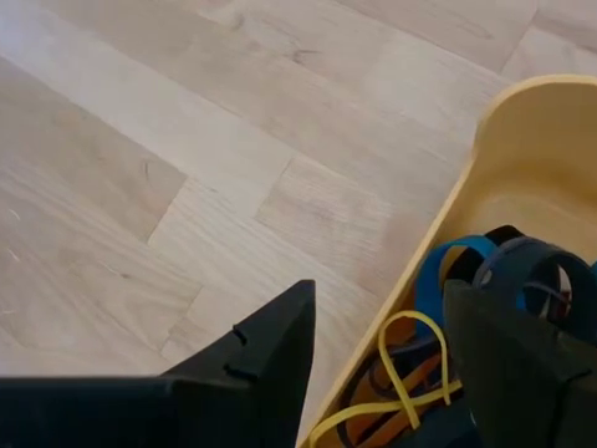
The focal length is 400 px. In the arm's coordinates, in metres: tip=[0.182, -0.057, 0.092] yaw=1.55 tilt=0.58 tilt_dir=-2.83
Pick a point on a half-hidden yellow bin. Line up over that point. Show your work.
Half-hidden yellow bin: at (554, 181)
Going straight down, the gripper lands at: (391, 296)
Error right in the picture ≈ 0.074 m
Error up in the picture ≈ 0.055 m
Picture right, in the arm's axes = (cos(yaw), sin(yaw)) = (cos(1.55), sin(1.55)) = (0.021, 1.000)
Picture up, in the arm's axes = (-sin(yaw), cos(yaw)) = (-1.000, 0.021)
Move = error right × picture right + error up × picture up = 0.074 × (0.021, 1.000) + 0.055 × (-1.000, 0.021) = (-0.053, 0.075) m
Goal = tip + move = (0.182, -0.057) + (-0.053, 0.075) = (0.129, 0.018) m
Length of the move = √((-0.053)² + 0.075²) = 0.092 m
Already lined up (within 0.02 m)? 0.092 ≥ 0.02, so no
